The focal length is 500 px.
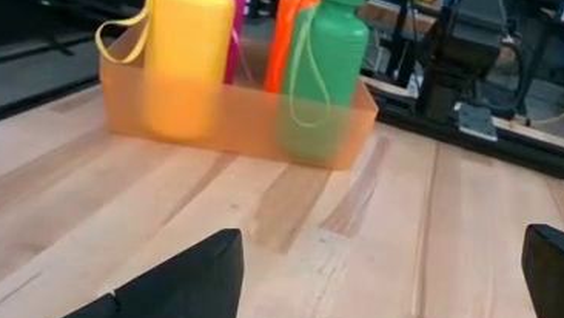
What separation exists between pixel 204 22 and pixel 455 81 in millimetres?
327

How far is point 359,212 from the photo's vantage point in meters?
0.439

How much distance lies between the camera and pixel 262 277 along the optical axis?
1.112 ft

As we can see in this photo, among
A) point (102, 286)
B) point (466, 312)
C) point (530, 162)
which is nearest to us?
point (102, 286)

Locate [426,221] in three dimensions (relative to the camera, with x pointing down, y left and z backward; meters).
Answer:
(0.057, -0.132, -0.443)

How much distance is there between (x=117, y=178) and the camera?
1.361ft

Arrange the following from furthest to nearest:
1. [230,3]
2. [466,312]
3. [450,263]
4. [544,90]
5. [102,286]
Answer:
[544,90]
[230,3]
[450,263]
[466,312]
[102,286]

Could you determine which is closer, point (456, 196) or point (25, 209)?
point (25, 209)

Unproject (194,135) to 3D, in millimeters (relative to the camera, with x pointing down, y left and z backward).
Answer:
(-22, 78, -478)

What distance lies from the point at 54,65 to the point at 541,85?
4.105 meters

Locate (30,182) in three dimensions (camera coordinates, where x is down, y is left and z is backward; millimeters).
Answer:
(18, 181, -389)

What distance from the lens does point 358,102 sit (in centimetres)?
52.7

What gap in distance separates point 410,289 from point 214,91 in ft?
0.786

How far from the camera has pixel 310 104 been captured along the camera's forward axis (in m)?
0.461

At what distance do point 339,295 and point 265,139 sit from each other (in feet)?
0.625

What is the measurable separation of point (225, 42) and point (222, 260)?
1.289 feet

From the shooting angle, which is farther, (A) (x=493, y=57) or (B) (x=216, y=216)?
(A) (x=493, y=57)

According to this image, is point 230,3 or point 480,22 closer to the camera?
point 230,3

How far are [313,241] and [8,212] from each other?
0.209 m

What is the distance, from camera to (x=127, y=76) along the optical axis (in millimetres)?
456

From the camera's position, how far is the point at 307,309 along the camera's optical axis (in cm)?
31.8

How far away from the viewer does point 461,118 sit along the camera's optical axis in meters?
0.648

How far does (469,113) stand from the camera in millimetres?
670
